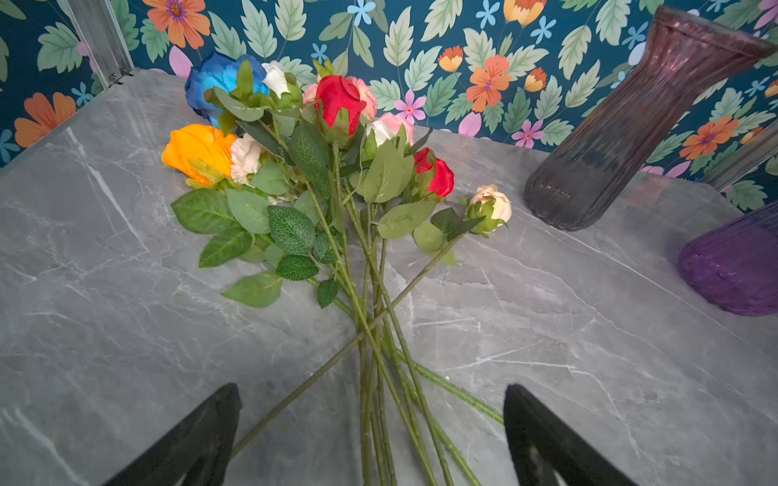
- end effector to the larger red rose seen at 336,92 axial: 24.4 cm
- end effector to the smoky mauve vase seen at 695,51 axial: 21.8 cm
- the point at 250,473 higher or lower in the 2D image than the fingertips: Lower
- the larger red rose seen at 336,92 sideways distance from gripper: 3.9 cm to the left
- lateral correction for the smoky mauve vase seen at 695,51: Right
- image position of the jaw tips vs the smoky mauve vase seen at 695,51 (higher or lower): Lower
